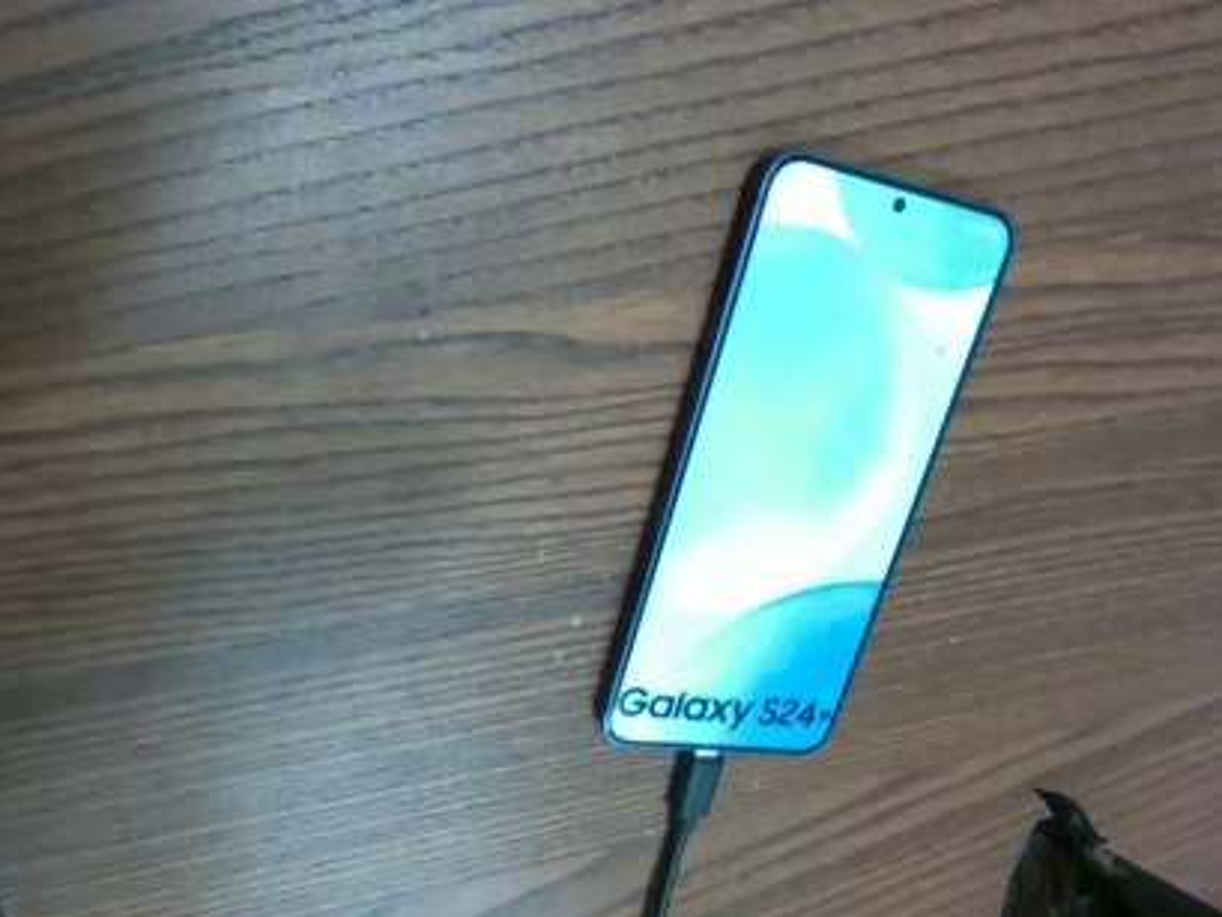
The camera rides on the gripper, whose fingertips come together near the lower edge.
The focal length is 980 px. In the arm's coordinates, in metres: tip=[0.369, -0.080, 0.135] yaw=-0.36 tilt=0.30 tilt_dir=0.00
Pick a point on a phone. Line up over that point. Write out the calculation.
Phone: at (867, 258)
Spot straight below the gripper: (298, 476)
Error right in the image ≈ 0.139 m
Error up in the image ≈ 0.049 m
Image right, in the arm's axes = (cos(yaw), sin(yaw)) = (cos(-0.36), sin(-0.36)) = (0.936, -0.352)
Image up, in the arm's axes = (-sin(yaw), cos(yaw)) = (0.352, 0.936)
Move = error right × image right + error up × image up = 0.139 × (0.936, -0.352) + 0.049 × (0.352, 0.936) = (0.147, -0.003) m
Target = tip + move = (0.369, -0.080) + (0.147, -0.003) = (0.516, -0.083) m
Length of the move = √(0.147² + (-0.003)²) = 0.147 m
Already lined up (within 0.02 m)? 0.147 ≥ 0.02, so no
